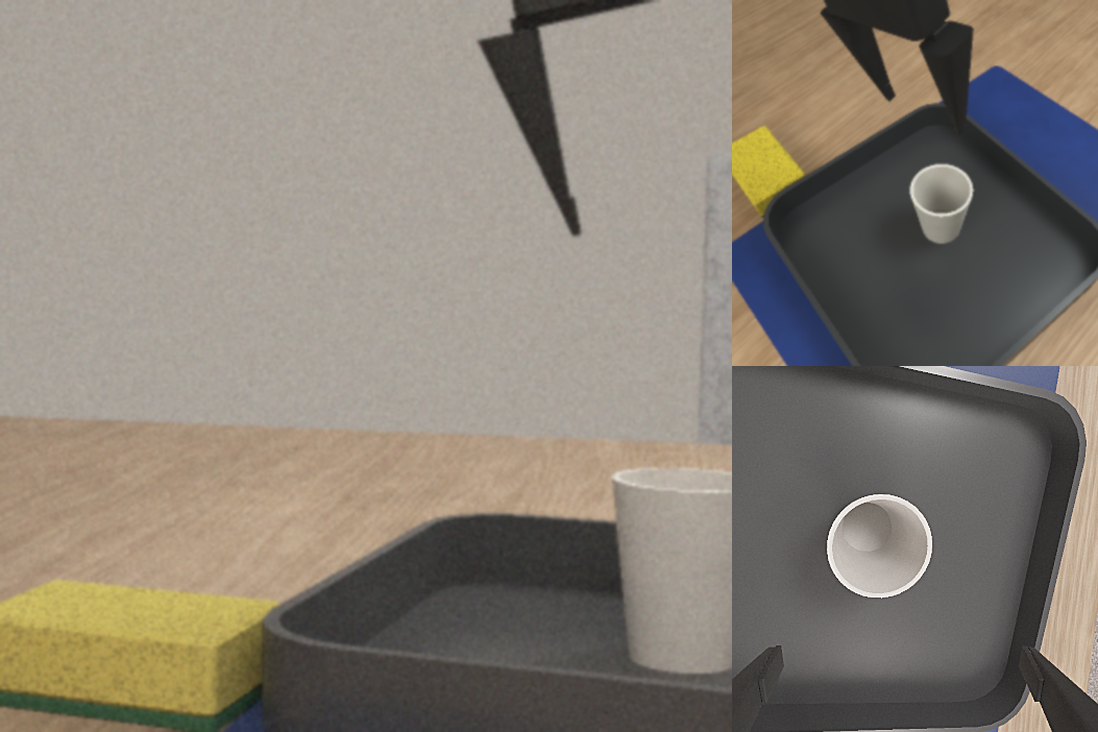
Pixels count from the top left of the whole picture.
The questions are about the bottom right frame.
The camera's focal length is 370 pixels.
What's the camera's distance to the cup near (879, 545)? 0.313 metres
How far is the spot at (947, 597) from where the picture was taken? 0.343 metres
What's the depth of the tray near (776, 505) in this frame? 0.290 metres
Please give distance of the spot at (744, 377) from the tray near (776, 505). 0.093 metres
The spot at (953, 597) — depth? 0.345 metres
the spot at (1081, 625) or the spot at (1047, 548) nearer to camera the spot at (1047, 548)
